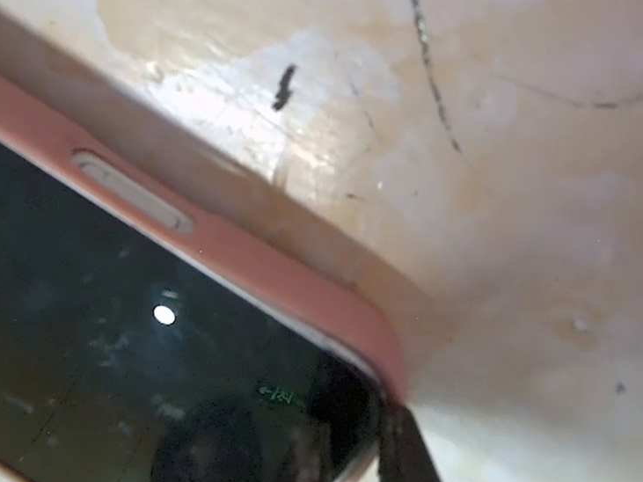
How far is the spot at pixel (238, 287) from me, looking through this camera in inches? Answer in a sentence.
Its depth is about 3.6 inches.

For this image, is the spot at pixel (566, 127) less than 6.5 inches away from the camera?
yes

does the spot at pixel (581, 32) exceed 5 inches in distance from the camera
no

